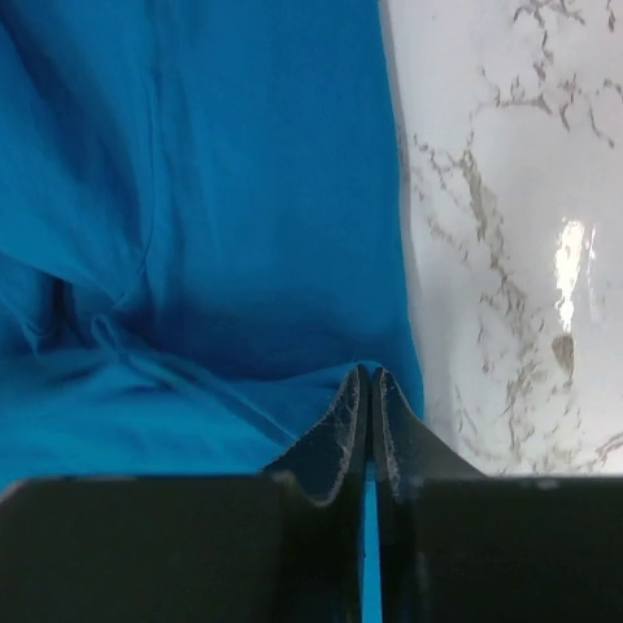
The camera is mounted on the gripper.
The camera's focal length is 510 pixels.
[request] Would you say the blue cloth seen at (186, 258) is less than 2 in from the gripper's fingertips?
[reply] no
